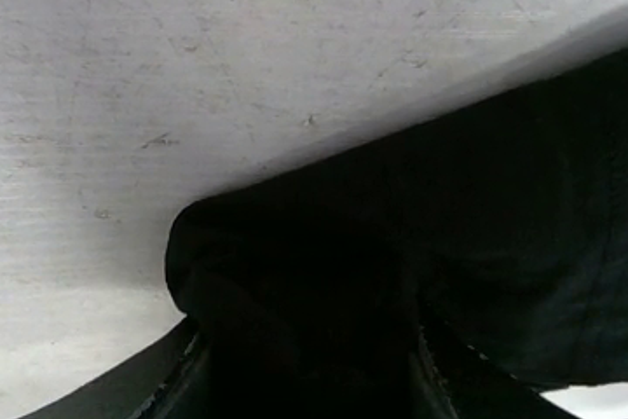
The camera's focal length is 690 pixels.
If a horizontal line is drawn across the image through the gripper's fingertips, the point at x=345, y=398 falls below it.
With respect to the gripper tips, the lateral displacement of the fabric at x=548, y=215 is 4.2 cm to the right.
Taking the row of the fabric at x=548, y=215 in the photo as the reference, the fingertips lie below it.
